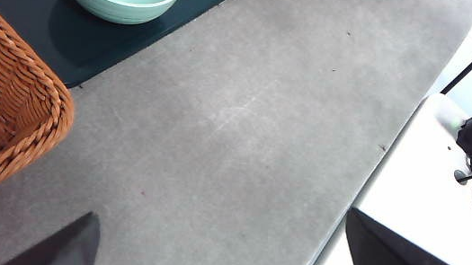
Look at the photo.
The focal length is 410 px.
**Is the separation between the wicker basket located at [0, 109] and the tool tip below 120 mm?**
No

